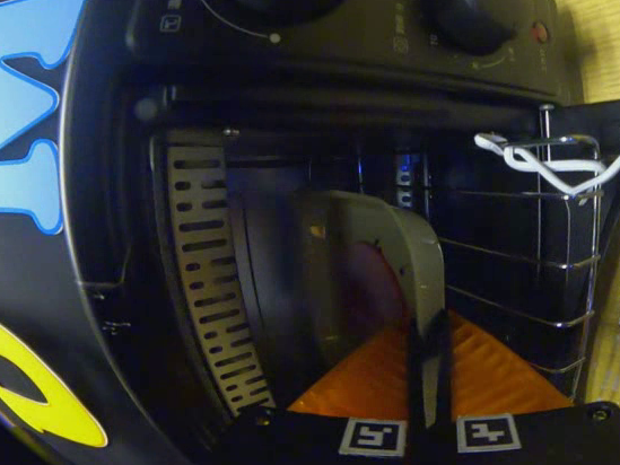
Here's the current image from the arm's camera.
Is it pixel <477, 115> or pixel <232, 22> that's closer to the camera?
pixel <232, 22>

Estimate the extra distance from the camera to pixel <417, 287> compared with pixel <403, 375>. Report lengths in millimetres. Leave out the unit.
30

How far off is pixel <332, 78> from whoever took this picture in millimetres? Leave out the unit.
82

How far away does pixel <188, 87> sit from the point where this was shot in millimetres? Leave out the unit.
73

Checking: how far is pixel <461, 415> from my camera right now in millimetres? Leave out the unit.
77

